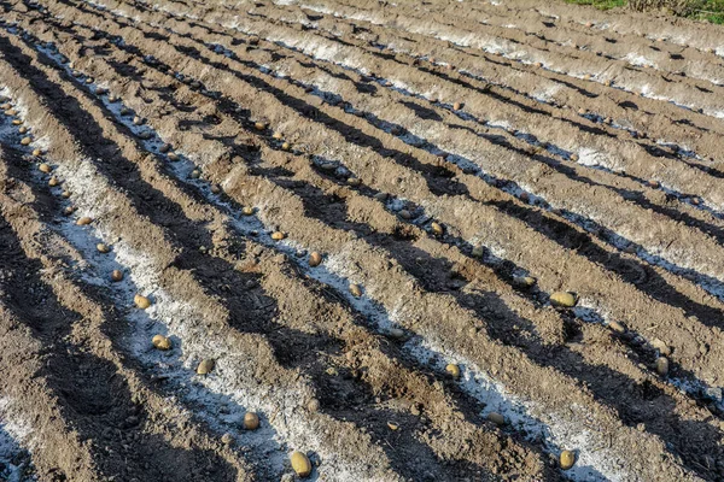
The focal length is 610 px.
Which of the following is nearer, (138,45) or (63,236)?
(63,236)

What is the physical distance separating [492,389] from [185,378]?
1771mm

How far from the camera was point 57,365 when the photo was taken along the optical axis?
351 centimetres

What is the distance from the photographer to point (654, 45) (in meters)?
8.45

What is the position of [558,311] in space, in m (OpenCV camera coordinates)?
(1.27, 0.46, 3.99)

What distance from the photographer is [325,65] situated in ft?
26.7

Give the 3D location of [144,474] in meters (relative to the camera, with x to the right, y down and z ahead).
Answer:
(-1.04, 1.12, 2.95)

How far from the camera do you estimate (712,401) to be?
3.40m

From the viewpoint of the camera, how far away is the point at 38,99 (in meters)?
6.91

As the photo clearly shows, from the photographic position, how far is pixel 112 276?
4.36 m

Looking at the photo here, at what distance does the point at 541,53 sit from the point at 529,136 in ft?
8.51

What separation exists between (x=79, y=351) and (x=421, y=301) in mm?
2109

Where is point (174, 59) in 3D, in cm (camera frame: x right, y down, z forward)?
(-256, -248, 839)

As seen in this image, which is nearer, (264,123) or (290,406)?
(290,406)

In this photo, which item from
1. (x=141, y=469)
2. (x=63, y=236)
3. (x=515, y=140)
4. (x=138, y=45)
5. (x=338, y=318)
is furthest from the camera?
(x=138, y=45)

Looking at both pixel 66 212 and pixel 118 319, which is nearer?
pixel 118 319

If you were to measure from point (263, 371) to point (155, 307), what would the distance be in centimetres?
105

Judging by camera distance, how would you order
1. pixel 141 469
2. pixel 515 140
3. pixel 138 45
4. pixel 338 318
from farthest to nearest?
pixel 138 45
pixel 515 140
pixel 338 318
pixel 141 469

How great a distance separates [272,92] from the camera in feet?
23.8

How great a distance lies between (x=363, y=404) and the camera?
3367 millimetres

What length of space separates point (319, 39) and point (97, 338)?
6.48 meters

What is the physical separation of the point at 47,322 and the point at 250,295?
127cm

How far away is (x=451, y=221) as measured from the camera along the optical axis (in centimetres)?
491
